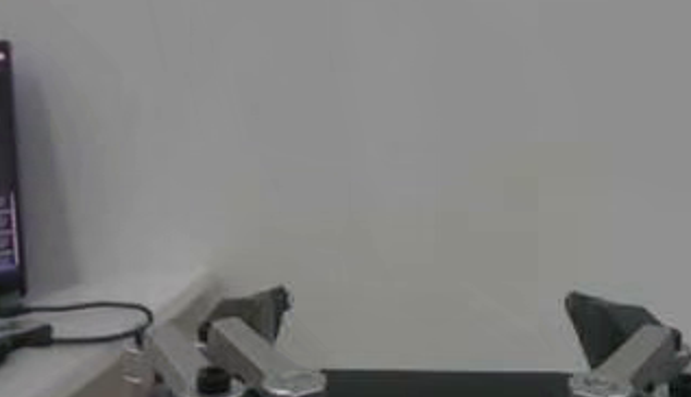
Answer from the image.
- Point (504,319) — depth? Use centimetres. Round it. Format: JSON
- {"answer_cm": 66}
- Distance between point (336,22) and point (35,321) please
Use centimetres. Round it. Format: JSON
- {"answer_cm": 36}
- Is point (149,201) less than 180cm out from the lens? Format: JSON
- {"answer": true}
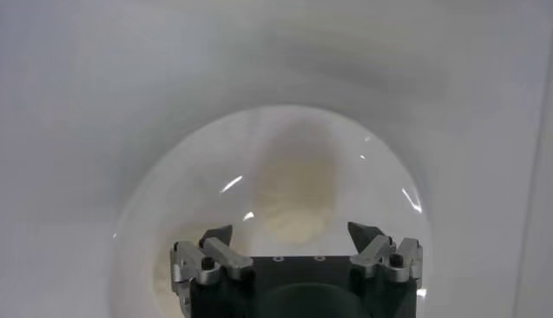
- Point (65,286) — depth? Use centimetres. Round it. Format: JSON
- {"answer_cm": 24}
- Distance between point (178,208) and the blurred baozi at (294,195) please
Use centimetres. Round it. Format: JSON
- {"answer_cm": 11}
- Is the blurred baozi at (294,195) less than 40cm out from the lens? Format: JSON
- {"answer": true}
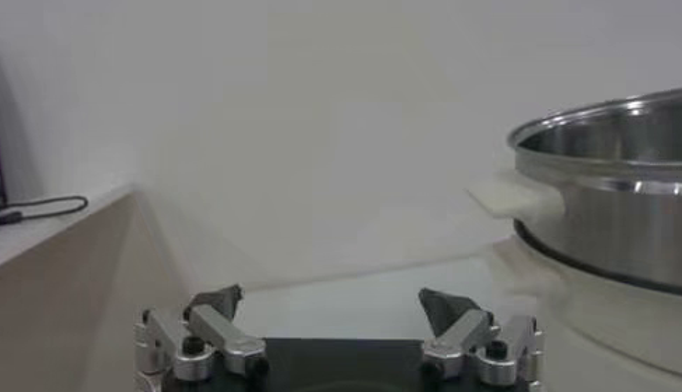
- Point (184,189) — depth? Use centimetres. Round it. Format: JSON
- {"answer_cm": 68}
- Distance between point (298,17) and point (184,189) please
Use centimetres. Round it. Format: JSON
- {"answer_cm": 30}
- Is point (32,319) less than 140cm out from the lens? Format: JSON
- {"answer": true}
